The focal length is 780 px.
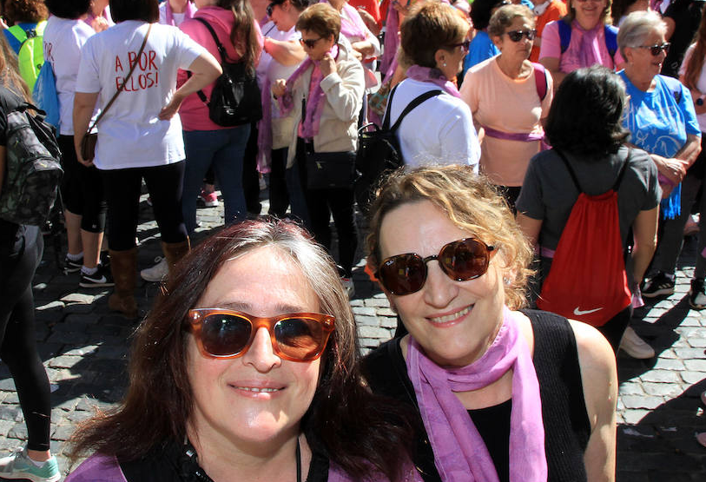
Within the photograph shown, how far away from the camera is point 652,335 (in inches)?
198

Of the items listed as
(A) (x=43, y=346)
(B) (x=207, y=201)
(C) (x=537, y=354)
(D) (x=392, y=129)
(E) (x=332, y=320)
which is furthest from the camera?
(B) (x=207, y=201)

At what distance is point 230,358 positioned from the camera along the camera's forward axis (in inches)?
59.9

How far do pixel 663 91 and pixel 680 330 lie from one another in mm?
1625

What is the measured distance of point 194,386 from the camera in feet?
5.25

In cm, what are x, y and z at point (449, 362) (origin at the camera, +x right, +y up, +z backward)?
(23, -29, -191)

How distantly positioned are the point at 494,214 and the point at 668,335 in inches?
138

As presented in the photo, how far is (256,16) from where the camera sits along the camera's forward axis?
6.60 metres

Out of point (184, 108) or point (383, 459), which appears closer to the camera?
point (383, 459)

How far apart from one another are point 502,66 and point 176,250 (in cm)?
223

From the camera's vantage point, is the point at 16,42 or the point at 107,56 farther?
the point at 16,42

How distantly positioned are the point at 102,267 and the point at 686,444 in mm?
3867

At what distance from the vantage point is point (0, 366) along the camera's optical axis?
456 cm

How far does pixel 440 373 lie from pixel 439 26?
2.38 meters

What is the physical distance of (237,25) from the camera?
5072mm

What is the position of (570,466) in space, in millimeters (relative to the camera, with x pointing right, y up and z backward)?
(513, -531, -1909)

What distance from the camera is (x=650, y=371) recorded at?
15.2 ft

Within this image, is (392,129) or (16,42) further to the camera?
(16,42)

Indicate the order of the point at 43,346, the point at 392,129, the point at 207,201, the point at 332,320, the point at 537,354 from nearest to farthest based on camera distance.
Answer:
the point at 332,320 → the point at 537,354 → the point at 392,129 → the point at 43,346 → the point at 207,201

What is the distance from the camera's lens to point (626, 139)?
10.9 feet

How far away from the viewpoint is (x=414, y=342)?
197 cm

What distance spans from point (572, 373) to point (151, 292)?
12.8ft

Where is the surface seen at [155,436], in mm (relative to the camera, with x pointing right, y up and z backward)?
(-399, -392, -1587)
